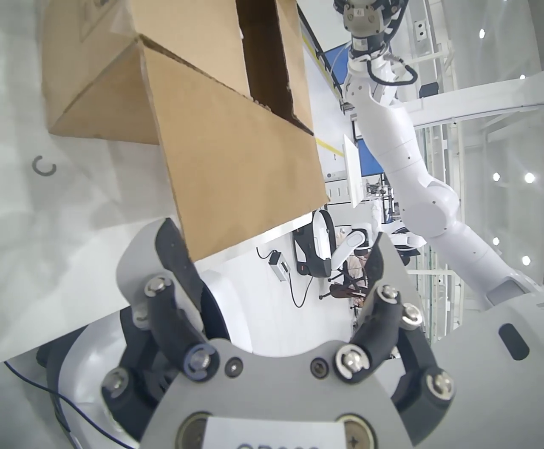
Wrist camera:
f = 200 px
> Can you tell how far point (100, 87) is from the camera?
12.7 cm
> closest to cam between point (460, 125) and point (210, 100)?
Point (210, 100)
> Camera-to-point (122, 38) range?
10.1 cm
